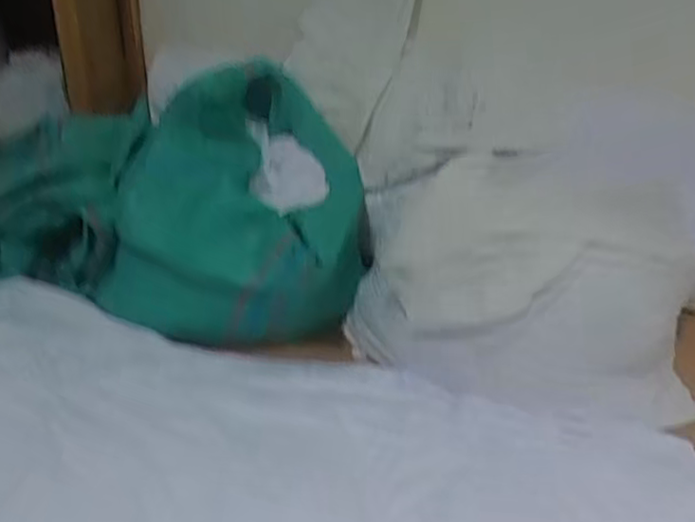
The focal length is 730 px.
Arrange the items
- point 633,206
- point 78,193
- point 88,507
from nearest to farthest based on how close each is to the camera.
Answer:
point 88,507 → point 633,206 → point 78,193

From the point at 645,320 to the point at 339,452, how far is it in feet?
1.899

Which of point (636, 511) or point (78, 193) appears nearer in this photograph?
point (636, 511)

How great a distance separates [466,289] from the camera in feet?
4.043

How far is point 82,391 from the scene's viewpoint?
1254 mm

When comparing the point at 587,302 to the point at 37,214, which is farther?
the point at 37,214

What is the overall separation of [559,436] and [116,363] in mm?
811

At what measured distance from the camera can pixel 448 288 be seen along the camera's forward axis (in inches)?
48.76

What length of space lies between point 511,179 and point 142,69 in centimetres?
92.6

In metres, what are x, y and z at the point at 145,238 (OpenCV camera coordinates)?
(-0.356, -0.039, 1.271)

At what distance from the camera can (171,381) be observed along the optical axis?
1.278 m

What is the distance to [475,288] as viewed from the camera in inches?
48.34

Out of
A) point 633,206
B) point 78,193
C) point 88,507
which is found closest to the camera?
point 88,507

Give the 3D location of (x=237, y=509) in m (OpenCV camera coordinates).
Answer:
(-0.174, 0.392, 1.144)

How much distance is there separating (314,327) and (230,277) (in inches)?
9.09

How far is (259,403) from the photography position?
4.112ft

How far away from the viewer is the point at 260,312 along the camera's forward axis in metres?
1.342

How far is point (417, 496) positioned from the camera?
118.9cm

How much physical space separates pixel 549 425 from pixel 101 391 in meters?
0.778

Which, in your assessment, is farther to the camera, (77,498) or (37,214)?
(37,214)

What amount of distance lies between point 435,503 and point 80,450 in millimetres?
577

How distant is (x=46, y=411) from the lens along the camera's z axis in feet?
3.941

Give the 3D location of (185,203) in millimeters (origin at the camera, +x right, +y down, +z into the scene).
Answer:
(-278, -98, 1240)
